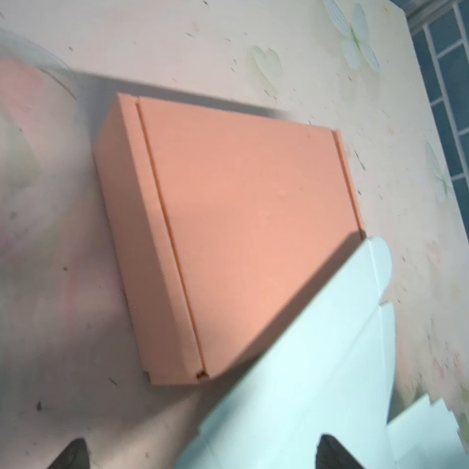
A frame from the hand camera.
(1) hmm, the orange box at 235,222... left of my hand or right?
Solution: right
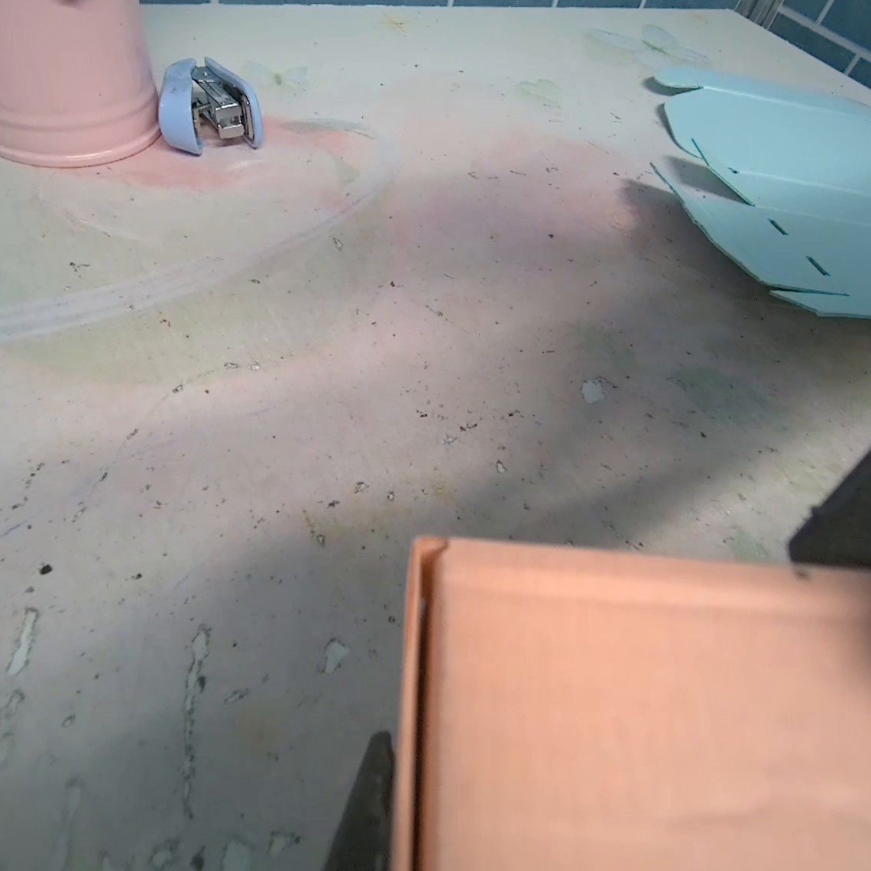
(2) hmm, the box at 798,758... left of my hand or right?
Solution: right
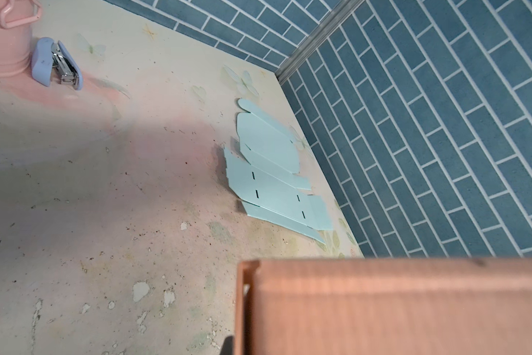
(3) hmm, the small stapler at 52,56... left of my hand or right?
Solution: left
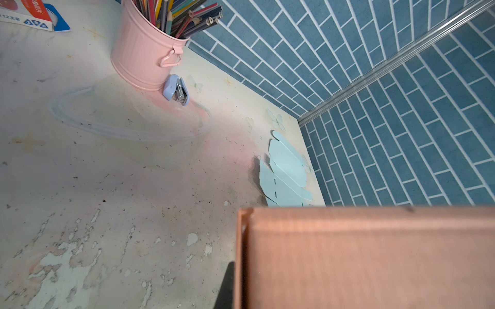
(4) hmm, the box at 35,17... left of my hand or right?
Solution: left
